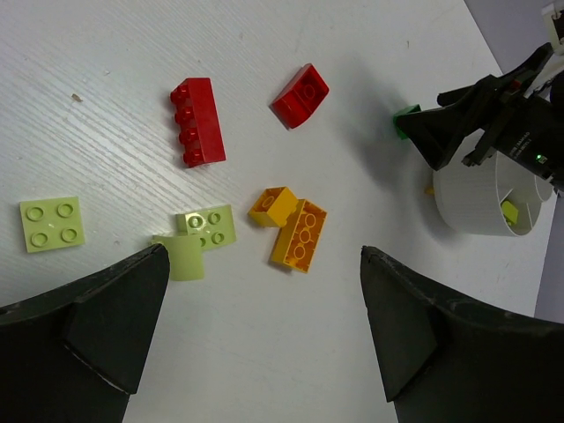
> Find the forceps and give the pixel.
The camera can't see the forceps from here.
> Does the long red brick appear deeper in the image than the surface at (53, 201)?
yes
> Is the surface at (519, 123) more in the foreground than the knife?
No knife in view, so I can't say.
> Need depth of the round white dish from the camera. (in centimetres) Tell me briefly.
42.3 cm or so.
